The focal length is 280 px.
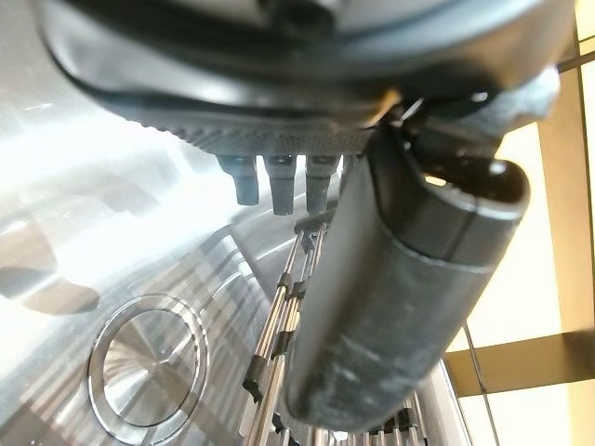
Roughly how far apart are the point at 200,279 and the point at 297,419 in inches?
13.40

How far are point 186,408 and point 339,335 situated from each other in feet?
1.125

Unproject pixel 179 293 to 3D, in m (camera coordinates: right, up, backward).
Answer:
(-0.161, -0.072, -0.354)

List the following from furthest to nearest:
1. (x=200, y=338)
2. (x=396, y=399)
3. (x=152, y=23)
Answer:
(x=200, y=338), (x=396, y=399), (x=152, y=23)

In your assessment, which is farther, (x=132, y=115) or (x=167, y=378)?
(x=167, y=378)

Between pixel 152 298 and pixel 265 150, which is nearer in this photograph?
pixel 265 150

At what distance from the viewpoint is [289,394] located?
80mm

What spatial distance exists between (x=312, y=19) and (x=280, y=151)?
0.042 metres

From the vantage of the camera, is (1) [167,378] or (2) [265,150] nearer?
(2) [265,150]

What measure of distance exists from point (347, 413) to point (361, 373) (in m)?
0.015

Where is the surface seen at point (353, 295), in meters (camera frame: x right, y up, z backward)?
(0.009, -0.012, -0.055)

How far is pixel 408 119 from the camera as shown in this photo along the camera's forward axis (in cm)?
5.4

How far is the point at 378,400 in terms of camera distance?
0.215 feet

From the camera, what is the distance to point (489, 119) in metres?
0.052

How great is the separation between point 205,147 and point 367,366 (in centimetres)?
7.0

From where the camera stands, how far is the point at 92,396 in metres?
0.248

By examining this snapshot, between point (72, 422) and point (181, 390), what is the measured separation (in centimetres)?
10.7

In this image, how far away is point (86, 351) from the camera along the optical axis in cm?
25.4

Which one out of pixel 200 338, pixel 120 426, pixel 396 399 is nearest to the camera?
pixel 396 399

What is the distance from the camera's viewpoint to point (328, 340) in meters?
0.062

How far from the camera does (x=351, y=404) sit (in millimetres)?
68

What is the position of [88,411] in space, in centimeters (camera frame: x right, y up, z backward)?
(-18.8, -15.0, -24.2)

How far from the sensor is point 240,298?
447 mm
